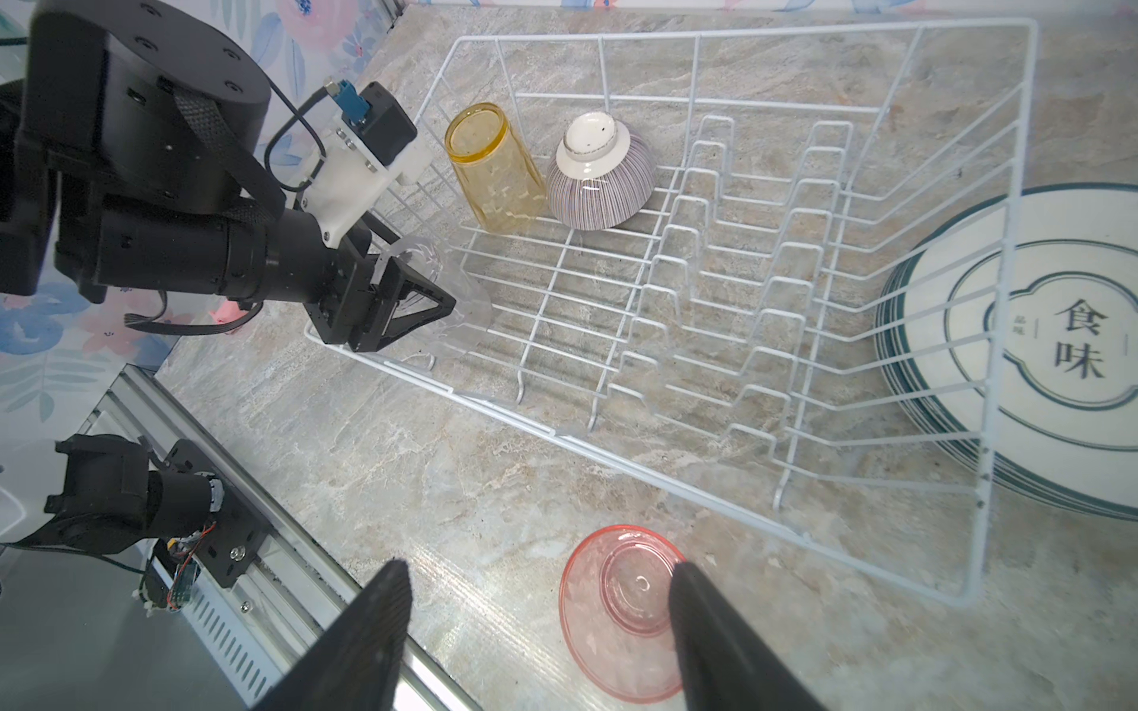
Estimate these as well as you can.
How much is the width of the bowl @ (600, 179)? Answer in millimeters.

96mm

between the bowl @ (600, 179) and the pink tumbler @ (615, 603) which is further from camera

the bowl

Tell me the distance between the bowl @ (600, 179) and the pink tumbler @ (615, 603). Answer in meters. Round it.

0.33m

